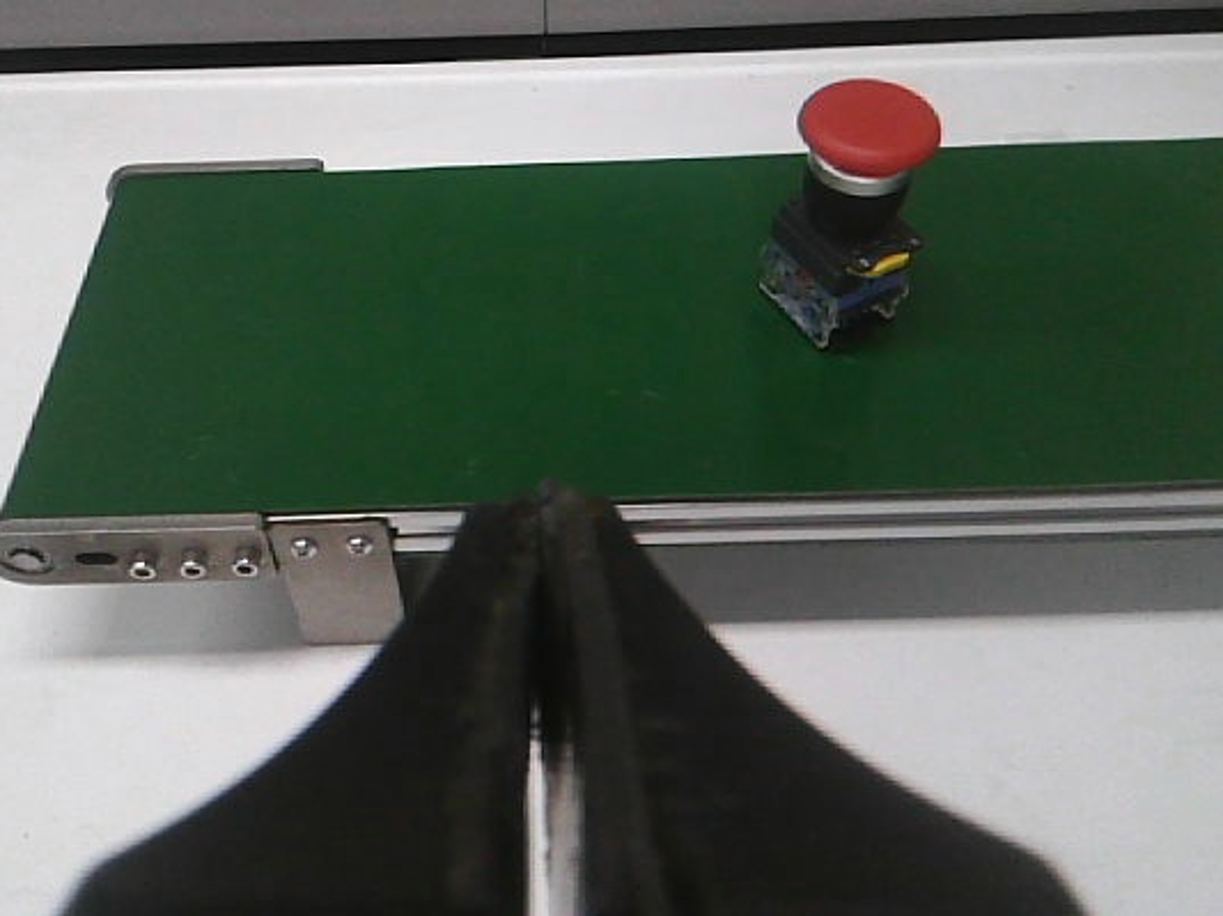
How wide is the red button from the gripper's point of view (centimeters)? 3.6
Range to the red button (centimeters)? 29.7
